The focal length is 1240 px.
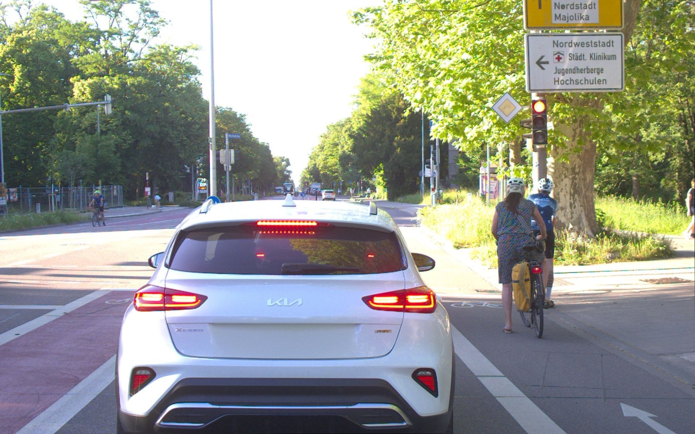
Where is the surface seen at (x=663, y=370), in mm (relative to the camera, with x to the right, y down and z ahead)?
(2851, 1402, 11102)

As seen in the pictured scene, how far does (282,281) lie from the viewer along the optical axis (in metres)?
6.14

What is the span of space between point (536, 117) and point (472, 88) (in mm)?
2332

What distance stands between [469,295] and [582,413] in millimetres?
9829

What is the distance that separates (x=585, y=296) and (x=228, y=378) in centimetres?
1258

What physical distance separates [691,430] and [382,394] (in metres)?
2.93

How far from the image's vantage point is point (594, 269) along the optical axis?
896 inches

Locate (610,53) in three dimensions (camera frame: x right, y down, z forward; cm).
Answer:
(478, -284, 2230)

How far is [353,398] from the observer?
609cm

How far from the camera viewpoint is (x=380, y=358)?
612 cm

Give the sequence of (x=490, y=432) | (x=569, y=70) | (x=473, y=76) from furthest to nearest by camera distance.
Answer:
(x=473, y=76) → (x=569, y=70) → (x=490, y=432)

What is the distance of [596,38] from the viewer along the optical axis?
22236 millimetres

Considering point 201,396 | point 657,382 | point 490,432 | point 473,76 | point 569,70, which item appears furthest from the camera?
point 473,76

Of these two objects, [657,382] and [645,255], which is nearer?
[657,382]

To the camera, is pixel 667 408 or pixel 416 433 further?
pixel 667 408

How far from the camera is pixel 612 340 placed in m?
13.2

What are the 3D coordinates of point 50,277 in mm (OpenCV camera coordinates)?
(-5163, 1123, 21707)

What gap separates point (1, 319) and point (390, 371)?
383 inches

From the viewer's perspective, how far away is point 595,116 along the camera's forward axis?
25580 mm

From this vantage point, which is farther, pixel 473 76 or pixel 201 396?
pixel 473 76

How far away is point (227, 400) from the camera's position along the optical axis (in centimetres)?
614

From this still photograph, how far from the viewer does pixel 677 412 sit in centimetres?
891

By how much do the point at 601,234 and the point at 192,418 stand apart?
20.2 meters
